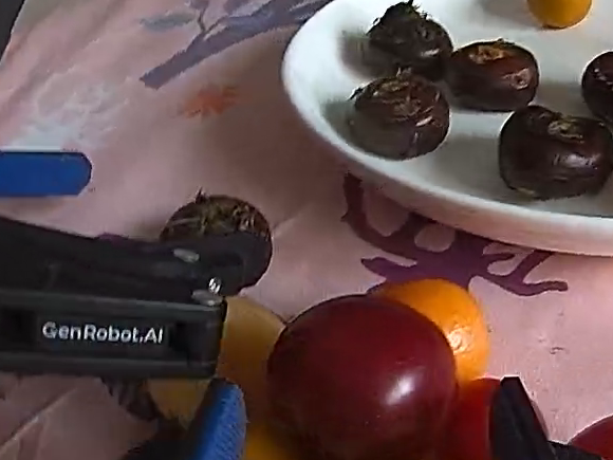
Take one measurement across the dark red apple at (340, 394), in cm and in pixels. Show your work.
Physical span ~ 4.0 cm
Edges: (275, 416), (456, 356)
Span in pixels = sqrt((456 - 275)**2 + (416 - 356)**2) = 191 px
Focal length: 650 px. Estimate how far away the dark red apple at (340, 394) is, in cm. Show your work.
Distance from the camera = focal length * physical span / span in pixels = 650 * 4.0 / 191 = 13.6 cm
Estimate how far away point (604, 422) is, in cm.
13.4
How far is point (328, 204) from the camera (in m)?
0.253
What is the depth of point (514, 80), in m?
0.264
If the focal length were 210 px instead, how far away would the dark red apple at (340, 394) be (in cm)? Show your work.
Distance from the camera = focal length * physical span / span in pixels = 210 * 4.0 / 191 = 4.4 cm
